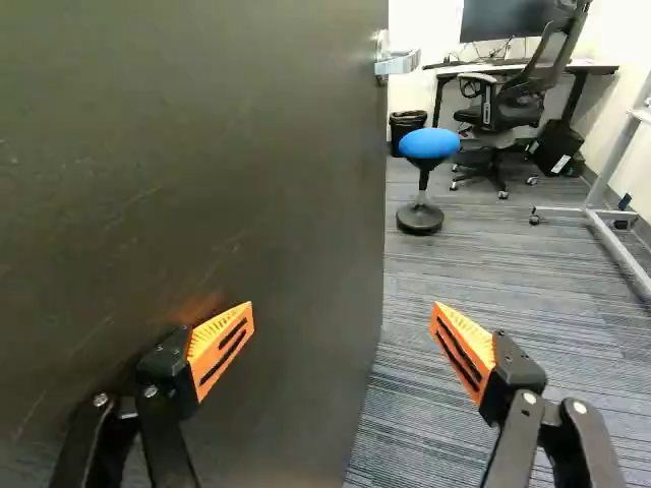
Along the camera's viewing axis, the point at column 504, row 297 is 1.17 metres out.
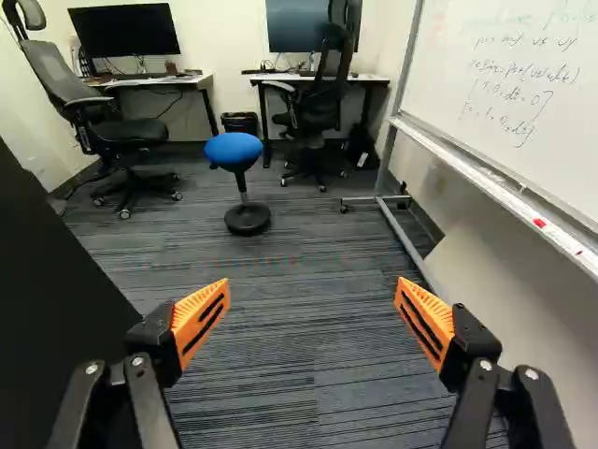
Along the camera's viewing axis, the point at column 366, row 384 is 0.85 metres out.
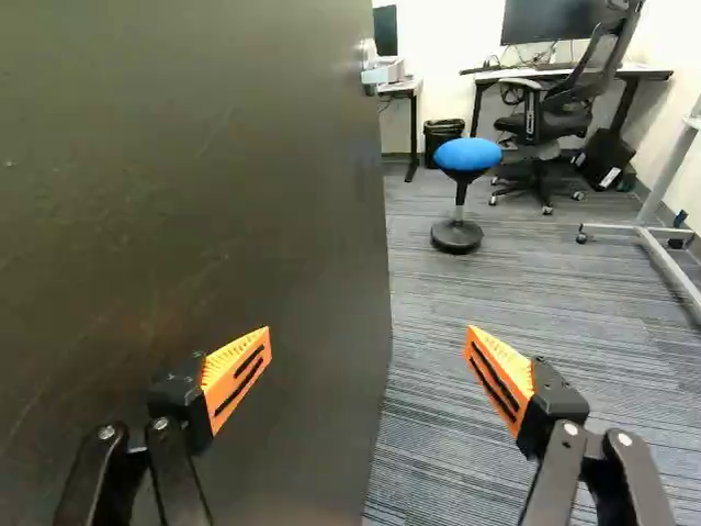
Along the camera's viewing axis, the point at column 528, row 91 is 1.50 metres out.
